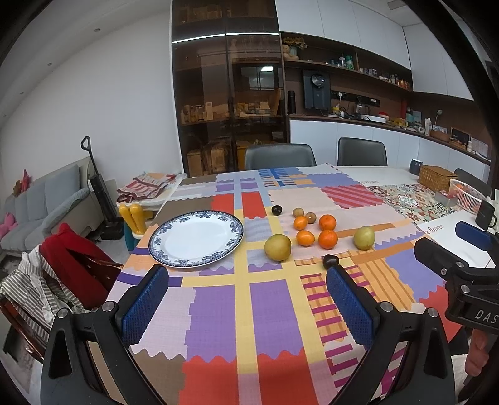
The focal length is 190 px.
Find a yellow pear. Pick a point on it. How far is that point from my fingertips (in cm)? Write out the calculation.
Where the fingertips would meet: pixel (246, 261), depth ≈ 13.1 cm
Yellow pear: pixel (278, 247), depth ≈ 32.5 cm
Forward = object depth - fingertip depth = 32.5 - 13.1 = 19.4 cm
Right of the fingertips ≈ 5.3 cm
Down from the fingertips ≈ 2.6 cm
Total distance = √(forward² + right² + down²) = √(19.4² + 5.3² + 2.6²) = 20.3 cm
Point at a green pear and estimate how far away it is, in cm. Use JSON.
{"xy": [364, 237], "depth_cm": 32.9}
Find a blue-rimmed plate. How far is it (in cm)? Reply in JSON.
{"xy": [196, 238], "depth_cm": 41.9}
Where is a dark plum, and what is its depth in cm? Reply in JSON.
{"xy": [277, 209], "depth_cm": 48.4}
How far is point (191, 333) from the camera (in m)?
0.219
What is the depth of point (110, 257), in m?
1.421
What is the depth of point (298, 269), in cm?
32.1
